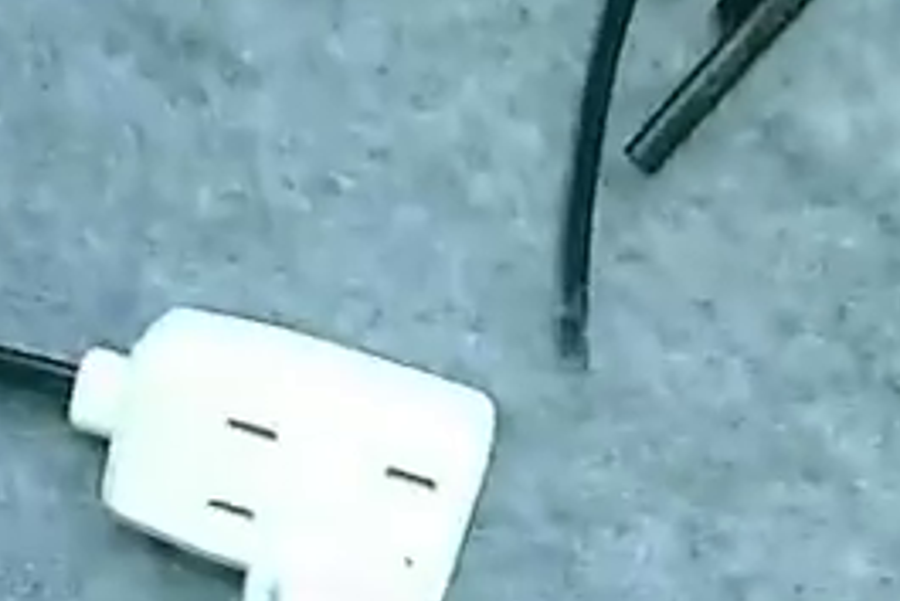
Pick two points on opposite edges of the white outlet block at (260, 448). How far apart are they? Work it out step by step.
Actual size ≈ 5.7 cm
Edges: (77, 391), (473, 514)
Size in the image = √((473 − 77)² + (514 − 391)²) = 415 px
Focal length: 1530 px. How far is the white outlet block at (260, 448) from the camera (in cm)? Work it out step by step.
Depth = focal length × actual size ÷ size in the image = 1530 × 5.7 ÷ 415 = 21.0 cm
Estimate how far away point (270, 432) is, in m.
0.205
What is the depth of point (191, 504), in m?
0.209
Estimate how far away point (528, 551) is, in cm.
22.4
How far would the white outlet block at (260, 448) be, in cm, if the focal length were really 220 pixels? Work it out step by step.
Depth = focal length × actual size ÷ size in the image = 220 × 5.7 ÷ 415 = 3.0 cm
